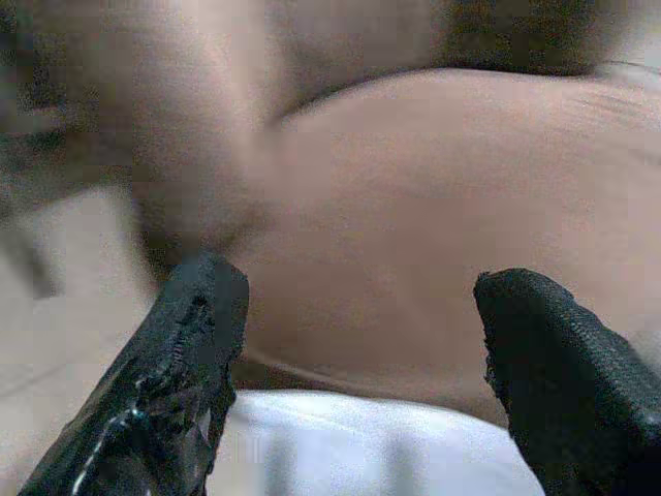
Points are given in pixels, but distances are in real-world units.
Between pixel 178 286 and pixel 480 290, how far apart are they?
0.070m

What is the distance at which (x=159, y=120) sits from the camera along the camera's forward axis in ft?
1.011

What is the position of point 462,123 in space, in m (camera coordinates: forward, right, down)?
(0.521, 0.165, -0.152)

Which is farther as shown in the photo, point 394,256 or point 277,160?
point 277,160

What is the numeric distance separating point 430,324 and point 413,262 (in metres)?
0.057

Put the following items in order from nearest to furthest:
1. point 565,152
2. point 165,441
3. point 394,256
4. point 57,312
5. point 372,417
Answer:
point 165,441, point 372,417, point 394,256, point 565,152, point 57,312

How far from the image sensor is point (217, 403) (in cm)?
7.6

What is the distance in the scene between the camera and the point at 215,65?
367 millimetres

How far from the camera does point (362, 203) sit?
422mm

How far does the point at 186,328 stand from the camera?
0.068 meters

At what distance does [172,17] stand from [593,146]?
44.6cm

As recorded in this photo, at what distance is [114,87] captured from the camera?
11.33 inches

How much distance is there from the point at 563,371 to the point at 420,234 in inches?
12.58

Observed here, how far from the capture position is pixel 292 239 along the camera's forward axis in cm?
40.6

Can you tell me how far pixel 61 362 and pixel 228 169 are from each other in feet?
2.211

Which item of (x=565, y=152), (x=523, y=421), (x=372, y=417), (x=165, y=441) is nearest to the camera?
(x=165, y=441)

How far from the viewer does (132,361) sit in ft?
0.202

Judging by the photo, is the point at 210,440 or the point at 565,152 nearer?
the point at 210,440

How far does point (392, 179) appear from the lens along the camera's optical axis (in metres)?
0.441

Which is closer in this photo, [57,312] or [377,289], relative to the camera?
[377,289]

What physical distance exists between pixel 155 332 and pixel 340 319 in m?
0.290

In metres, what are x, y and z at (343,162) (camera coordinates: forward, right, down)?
(0.484, 0.016, -0.096)

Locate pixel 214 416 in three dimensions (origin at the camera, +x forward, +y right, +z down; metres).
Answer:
(0.075, -0.020, 0.030)
